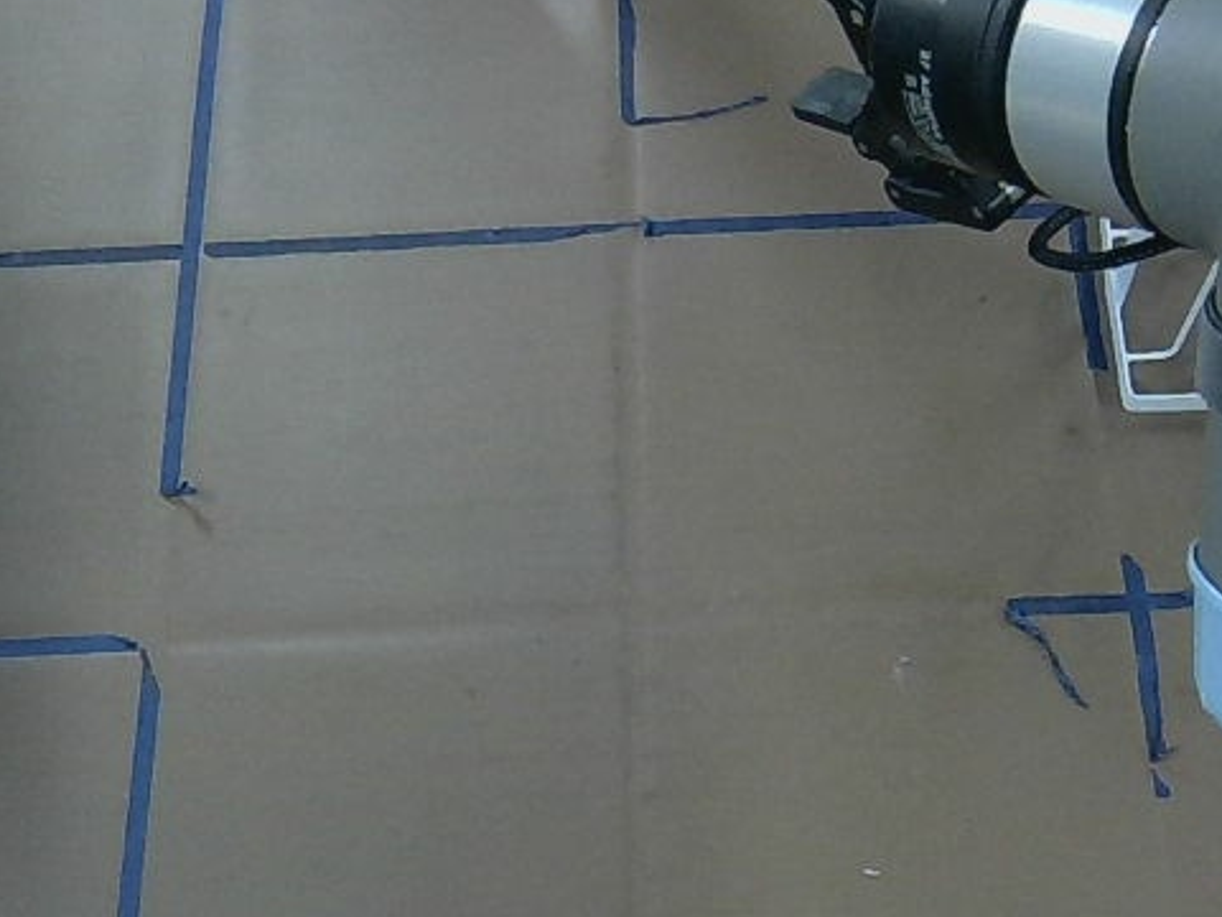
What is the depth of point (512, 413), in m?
0.940
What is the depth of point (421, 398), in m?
0.945
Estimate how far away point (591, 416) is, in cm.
93.7
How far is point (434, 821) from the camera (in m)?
0.846
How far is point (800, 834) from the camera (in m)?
0.837
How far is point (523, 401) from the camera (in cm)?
94.3
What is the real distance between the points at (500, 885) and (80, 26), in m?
0.600
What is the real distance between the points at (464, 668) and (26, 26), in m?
0.517
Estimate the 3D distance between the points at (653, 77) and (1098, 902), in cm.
53.3
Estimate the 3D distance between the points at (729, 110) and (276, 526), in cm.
35.3
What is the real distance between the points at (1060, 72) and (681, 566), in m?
0.478
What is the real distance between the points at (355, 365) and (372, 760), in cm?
22.7
